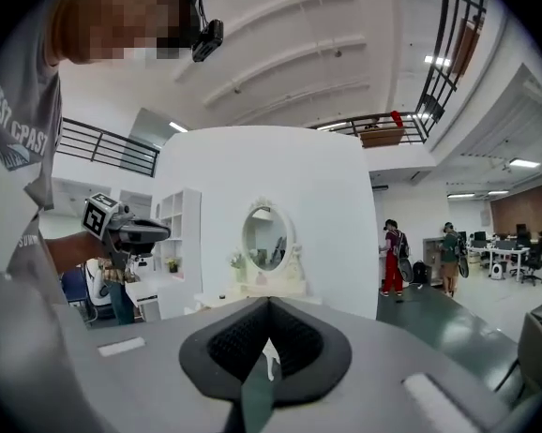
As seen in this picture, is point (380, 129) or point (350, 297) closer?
point (350, 297)

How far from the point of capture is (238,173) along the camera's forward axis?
159.7 cm

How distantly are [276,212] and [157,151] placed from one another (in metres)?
4.086

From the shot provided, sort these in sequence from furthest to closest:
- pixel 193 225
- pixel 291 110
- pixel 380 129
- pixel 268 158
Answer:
pixel 291 110 > pixel 380 129 > pixel 193 225 > pixel 268 158

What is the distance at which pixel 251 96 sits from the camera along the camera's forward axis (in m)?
4.413

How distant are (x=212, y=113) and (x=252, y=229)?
612.7cm

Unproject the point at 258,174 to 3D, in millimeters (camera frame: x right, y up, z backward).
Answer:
(-133, 441, -1465)

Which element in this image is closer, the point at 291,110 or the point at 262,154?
the point at 262,154

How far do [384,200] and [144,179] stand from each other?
5.964 meters

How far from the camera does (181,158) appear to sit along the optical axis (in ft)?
7.756

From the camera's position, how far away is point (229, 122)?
5535mm

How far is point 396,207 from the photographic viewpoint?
9.564 feet

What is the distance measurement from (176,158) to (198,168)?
0.998m

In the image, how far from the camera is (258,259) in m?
1.314

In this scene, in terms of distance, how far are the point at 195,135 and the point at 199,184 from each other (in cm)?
111.9

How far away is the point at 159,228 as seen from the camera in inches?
10.89

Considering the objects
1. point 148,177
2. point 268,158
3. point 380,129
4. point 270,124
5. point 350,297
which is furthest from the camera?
point 270,124

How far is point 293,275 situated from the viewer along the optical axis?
43.37 inches

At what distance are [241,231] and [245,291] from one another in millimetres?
581

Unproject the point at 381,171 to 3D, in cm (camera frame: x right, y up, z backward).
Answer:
(214.5, 90.0, -232.1)

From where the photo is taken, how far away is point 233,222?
154.2 centimetres

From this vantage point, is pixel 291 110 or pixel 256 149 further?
pixel 291 110

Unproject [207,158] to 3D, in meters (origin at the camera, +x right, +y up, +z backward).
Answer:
(-0.933, 0.866, -1.934)
